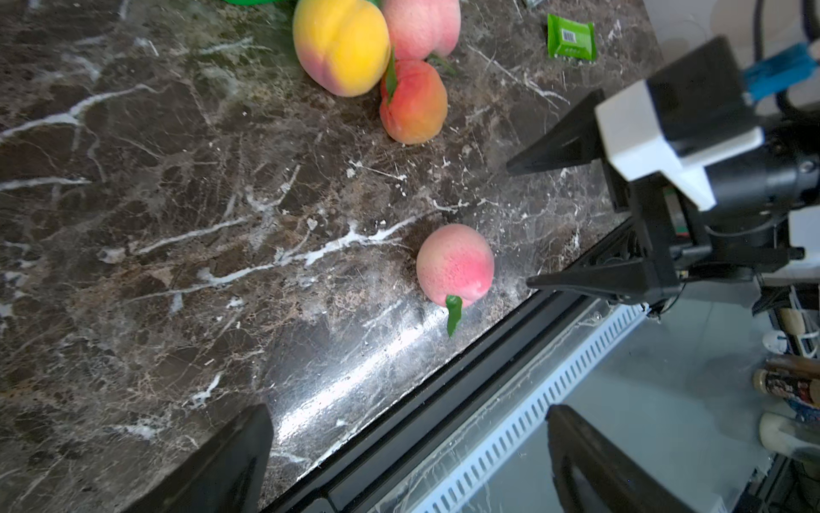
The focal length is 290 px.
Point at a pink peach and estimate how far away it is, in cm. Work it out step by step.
Pixel: (454, 260)
Endpoints: (416, 265), (493, 265)
Size in pixels = 493 - 416 = 77 px
True size ≈ 7.1 cm
Depth = focal length · true size / size in pixels = 290 · 7.1 / 77 = 26.7 cm
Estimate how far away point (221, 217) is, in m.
0.252
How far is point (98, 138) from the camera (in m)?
0.225
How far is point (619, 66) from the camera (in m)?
0.463
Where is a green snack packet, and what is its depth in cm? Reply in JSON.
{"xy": [570, 38], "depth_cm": 40.1}
